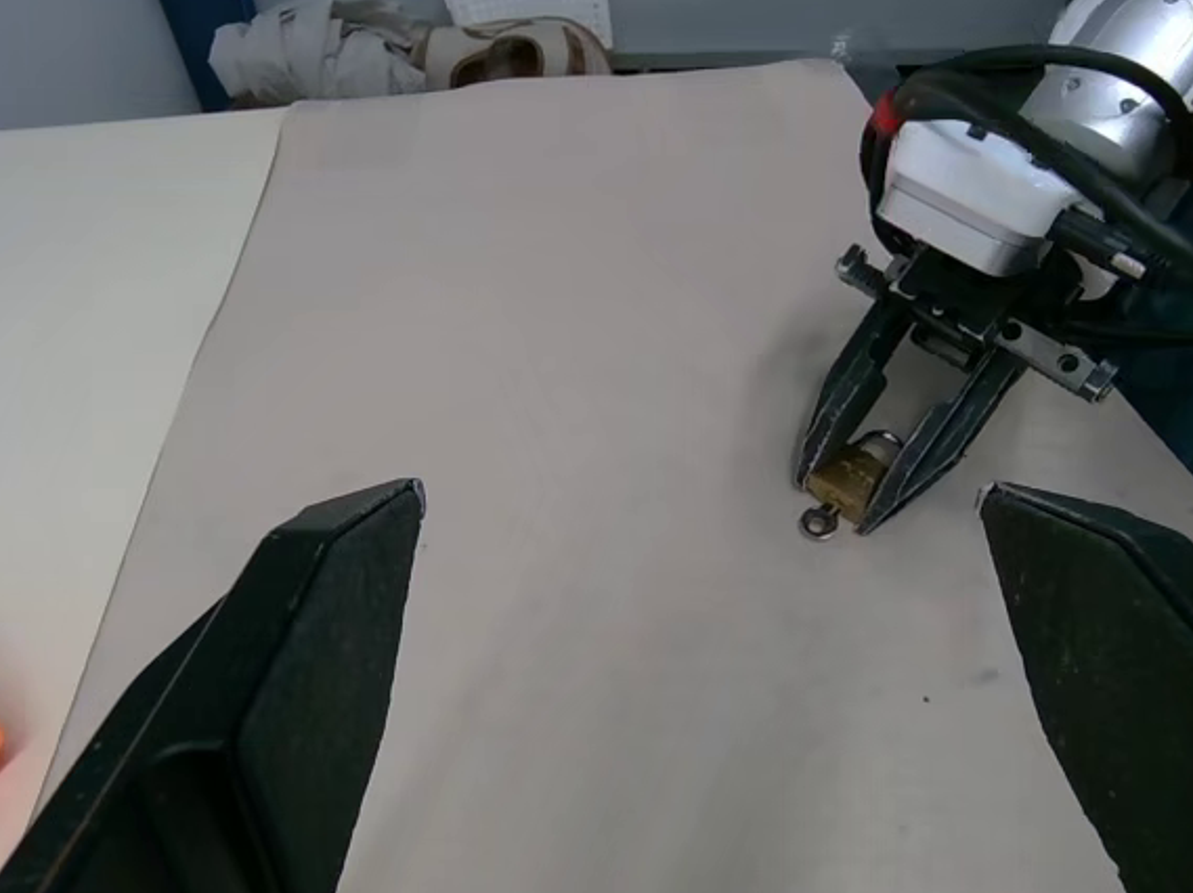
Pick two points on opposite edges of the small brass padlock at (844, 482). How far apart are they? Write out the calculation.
Actual span: about 2.0 cm
Opposite edges: (819, 468), (871, 497)
Apparent span = sqrt((871 - 819)^2 + (497 - 468)^2) = 60 px
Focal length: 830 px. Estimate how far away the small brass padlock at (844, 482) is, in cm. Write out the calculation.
Distance from the camera = focal length * actual span / apparent span = 830 * 2.0 / 60 = 27.7 cm
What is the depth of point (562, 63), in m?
1.14
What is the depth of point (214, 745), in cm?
5.7
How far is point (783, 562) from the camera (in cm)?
27.9
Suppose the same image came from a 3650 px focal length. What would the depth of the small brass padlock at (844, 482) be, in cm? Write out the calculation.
Distance from the camera = focal length * actual span / apparent span = 3650 * 2.0 / 60 = 121.7 cm
